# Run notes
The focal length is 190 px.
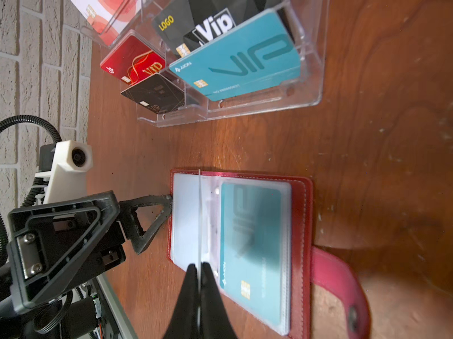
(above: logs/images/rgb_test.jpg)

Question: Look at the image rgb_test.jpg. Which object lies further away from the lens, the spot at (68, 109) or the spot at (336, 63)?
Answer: the spot at (68, 109)

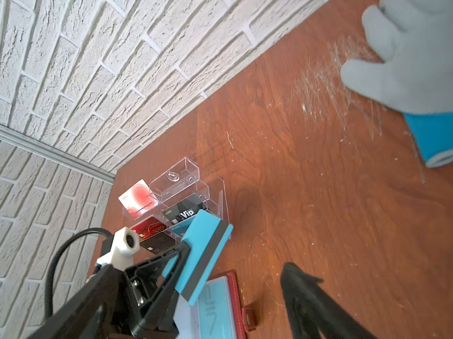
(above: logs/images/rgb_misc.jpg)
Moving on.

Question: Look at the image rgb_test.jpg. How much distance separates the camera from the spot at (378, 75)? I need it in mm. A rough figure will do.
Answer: 113 millimetres

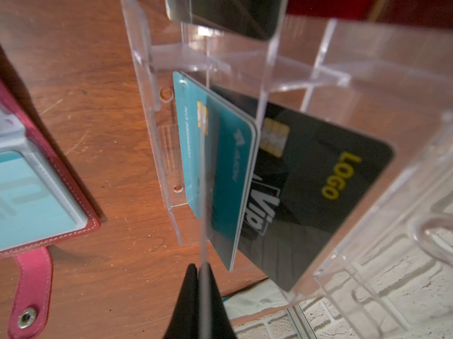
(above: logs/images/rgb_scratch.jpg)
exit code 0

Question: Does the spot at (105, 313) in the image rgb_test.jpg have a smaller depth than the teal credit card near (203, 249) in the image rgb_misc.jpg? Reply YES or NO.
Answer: NO

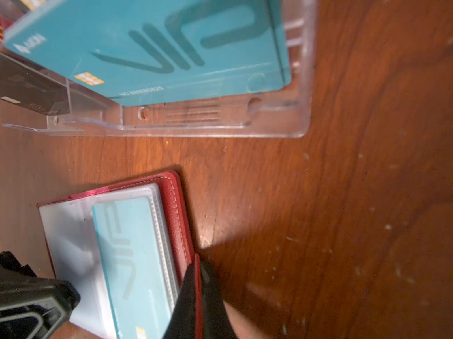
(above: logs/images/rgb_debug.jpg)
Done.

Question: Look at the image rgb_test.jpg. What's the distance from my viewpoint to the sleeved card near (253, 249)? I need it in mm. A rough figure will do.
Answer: 151 millimetres

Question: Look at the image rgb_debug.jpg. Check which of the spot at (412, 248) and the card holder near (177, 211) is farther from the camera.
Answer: the card holder near (177, 211)

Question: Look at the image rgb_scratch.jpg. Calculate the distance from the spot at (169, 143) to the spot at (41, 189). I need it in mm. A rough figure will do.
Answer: 68 millimetres

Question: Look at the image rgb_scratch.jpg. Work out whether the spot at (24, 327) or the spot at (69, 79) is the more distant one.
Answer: the spot at (24, 327)

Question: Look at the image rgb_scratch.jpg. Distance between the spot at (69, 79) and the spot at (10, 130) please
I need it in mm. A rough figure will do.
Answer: 31 millimetres

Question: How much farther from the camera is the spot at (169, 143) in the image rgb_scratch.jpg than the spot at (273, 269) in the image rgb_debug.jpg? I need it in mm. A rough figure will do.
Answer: 22 millimetres

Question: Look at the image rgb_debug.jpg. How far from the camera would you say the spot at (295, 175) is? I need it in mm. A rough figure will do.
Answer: 78 millimetres

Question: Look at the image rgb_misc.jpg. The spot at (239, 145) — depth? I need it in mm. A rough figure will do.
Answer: 382 millimetres

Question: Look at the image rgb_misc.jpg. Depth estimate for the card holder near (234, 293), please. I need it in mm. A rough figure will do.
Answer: 267 millimetres

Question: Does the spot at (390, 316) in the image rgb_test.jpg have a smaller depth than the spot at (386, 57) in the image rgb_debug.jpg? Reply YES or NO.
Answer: NO

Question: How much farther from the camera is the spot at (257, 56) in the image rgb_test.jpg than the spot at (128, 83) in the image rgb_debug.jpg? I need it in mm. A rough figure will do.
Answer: 40 millimetres

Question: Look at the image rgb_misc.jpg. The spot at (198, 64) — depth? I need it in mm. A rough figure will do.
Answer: 466 millimetres

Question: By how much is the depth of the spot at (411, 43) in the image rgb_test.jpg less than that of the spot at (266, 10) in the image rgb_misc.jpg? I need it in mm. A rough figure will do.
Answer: 288 millimetres

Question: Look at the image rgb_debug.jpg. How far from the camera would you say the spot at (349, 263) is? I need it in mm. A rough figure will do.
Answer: 74 millimetres

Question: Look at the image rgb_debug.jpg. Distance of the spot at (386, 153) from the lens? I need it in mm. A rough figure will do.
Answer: 67 millimetres

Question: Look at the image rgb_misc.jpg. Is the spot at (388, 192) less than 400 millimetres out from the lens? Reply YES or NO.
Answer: YES

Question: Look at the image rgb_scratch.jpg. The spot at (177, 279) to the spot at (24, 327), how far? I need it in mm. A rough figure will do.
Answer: 143 millimetres

